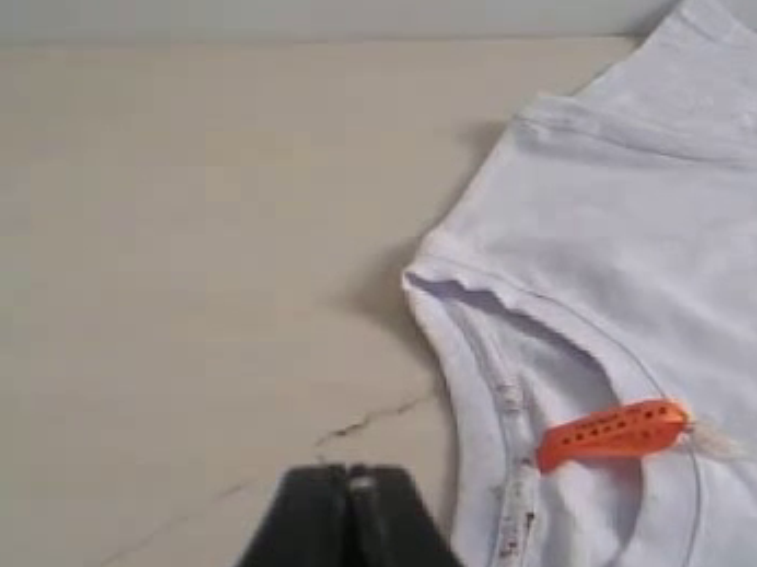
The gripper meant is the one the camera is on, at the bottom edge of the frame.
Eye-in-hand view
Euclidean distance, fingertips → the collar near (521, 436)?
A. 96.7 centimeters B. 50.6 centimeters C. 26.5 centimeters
C
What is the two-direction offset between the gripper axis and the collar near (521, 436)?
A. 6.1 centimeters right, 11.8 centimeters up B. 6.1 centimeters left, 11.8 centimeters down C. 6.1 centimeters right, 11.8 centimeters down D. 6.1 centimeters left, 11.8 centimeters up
C
